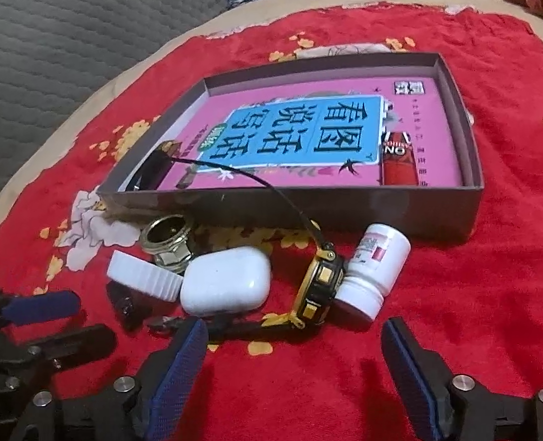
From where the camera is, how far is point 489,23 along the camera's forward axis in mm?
367

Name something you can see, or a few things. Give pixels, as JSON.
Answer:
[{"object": "tray wall", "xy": [307, 205]}]

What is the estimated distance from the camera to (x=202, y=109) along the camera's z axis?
37.4 centimetres

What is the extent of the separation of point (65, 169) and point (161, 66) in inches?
14.13

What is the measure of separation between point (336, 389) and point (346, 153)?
0.554 feet

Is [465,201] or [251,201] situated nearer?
[465,201]

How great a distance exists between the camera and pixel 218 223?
0.223m

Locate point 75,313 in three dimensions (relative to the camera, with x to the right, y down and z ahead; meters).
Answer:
(-0.141, 0.062, 0.180)

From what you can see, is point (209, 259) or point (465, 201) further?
point (209, 259)

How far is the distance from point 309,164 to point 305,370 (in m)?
0.150

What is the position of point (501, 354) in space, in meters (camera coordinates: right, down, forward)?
(0.110, 0.064, 0.108)

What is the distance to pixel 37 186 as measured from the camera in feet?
1.261

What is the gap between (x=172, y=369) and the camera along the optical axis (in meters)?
0.082

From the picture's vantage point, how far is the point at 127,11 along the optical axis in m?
0.785

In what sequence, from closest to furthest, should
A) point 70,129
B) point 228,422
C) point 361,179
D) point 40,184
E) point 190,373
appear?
point 190,373 < point 228,422 < point 361,179 < point 40,184 < point 70,129

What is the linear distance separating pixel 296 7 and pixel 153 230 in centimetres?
83.5

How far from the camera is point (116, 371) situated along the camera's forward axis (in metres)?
0.161

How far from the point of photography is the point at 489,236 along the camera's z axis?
148 mm
